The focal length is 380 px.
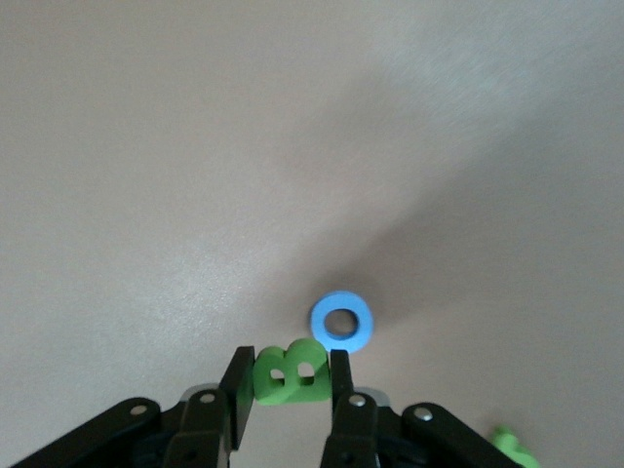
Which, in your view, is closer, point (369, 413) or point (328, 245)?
point (369, 413)

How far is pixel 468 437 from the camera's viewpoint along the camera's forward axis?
99 mm

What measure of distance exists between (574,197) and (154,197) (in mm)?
209

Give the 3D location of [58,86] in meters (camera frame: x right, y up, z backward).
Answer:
(-0.130, 0.077, -0.189)

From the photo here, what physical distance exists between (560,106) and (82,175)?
239mm

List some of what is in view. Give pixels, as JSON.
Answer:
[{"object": "ring letter", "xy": [341, 320]}]

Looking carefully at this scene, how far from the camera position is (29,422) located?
206mm

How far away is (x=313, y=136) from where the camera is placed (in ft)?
0.609

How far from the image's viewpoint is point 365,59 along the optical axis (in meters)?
0.181

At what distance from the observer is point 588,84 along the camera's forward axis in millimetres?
178

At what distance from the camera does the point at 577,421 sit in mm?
193

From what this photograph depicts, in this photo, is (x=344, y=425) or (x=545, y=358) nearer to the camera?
(x=344, y=425)

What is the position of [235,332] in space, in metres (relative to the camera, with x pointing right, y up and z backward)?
(-0.041, -0.049, -0.196)

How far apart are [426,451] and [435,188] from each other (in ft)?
0.398

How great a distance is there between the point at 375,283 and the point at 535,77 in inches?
4.92

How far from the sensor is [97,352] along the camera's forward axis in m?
0.201

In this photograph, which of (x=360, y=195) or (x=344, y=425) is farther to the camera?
(x=360, y=195)

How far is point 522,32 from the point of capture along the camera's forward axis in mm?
177
